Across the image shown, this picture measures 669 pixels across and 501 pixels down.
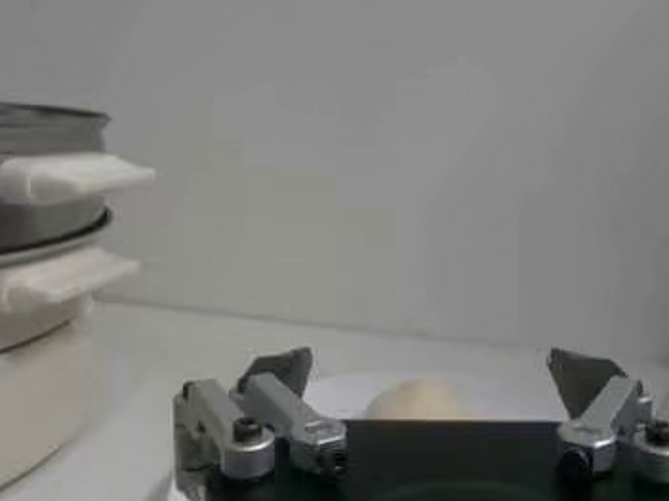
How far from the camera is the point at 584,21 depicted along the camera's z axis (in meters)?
0.568

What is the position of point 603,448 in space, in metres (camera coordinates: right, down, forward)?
(0.064, 0.047, 0.145)

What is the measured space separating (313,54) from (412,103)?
4.52 inches

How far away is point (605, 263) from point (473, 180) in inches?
6.31

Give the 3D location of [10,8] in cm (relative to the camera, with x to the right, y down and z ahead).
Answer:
(-34.9, -26.4, 70.2)

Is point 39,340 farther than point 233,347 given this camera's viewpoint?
No

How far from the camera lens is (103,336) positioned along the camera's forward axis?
2.131 feet

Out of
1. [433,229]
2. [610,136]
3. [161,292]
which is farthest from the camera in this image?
[161,292]

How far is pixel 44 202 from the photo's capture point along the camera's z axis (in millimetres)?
332

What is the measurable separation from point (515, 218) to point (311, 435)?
517 mm

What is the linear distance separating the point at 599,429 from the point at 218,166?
1.916ft

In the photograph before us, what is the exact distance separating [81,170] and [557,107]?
0.442m

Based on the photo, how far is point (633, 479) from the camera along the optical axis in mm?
143

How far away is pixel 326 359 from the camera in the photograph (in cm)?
62.2

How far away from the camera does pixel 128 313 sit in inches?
28.33

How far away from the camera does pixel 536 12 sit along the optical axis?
57.6 centimetres

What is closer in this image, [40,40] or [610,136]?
[610,136]

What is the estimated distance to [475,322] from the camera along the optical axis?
664 mm

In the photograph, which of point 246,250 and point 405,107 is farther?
point 246,250

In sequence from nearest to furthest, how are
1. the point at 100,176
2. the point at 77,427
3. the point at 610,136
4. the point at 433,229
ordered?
the point at 100,176 → the point at 77,427 → the point at 610,136 → the point at 433,229

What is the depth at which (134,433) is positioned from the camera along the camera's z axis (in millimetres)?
480

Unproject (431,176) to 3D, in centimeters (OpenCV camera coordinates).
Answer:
(10.2, -7.7, 63.7)

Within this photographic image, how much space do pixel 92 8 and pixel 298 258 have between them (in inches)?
13.59
